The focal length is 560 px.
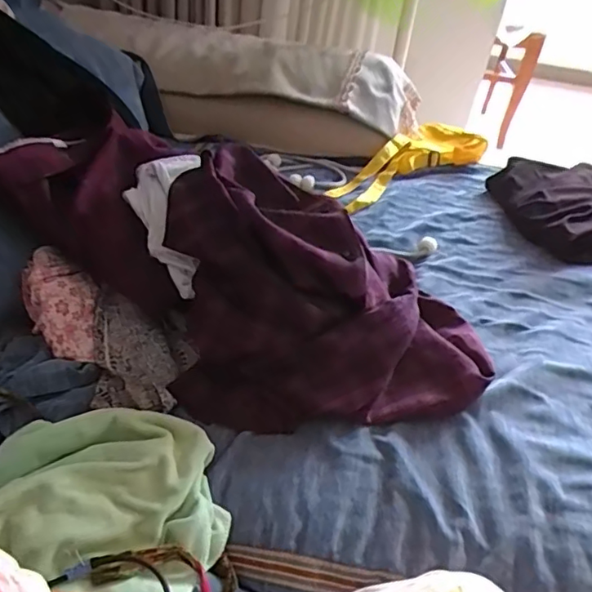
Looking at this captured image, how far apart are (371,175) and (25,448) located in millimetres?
744

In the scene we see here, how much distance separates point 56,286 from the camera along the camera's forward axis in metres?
0.644

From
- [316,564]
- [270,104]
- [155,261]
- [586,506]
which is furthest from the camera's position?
[270,104]

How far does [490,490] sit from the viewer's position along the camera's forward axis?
565mm

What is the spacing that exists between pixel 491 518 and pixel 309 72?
96.6cm

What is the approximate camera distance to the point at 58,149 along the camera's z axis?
686mm

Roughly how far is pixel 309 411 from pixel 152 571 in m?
0.221

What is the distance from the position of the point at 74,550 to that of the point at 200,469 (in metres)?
0.129

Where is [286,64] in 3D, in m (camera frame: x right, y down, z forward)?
(-0.022, -0.475, 1.180)

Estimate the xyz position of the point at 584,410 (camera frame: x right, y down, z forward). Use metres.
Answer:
(0.334, 0.133, 0.671)

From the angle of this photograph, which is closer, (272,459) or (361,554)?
(361,554)

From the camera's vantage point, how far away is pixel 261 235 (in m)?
0.569

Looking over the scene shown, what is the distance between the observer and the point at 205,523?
0.502 meters

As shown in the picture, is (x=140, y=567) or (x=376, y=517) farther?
(x=376, y=517)

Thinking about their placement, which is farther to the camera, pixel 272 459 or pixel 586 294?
pixel 586 294

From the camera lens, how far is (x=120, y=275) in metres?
0.686

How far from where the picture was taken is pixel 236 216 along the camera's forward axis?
1.938 feet

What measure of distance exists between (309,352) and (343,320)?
0.053 metres

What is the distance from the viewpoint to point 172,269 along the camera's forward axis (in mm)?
649

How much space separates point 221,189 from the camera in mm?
634

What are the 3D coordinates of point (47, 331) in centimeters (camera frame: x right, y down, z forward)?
(-28.0, 4.0, 62.1)

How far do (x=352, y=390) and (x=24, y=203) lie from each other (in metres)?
0.440

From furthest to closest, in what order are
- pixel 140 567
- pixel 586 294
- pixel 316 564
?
1. pixel 586 294
2. pixel 316 564
3. pixel 140 567
